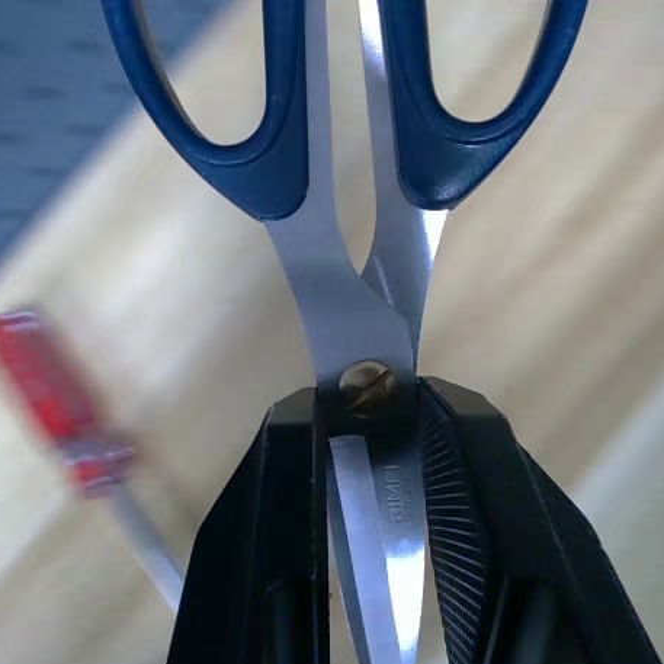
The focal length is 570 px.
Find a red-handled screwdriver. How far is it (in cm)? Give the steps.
Pixel: (50, 400)
Edge pixels: (68, 472), (121, 436)
Apparent span = √((121 - 68)² + (472 - 436)²) = 64 px
Actual span ≈ 2.5 cm
Distance = focal length · actual span / apparent span = 570 · 2.5 / 64 = 22.3 cm
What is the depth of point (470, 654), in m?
0.069
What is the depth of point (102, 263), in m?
0.242
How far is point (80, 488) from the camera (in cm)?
21.2
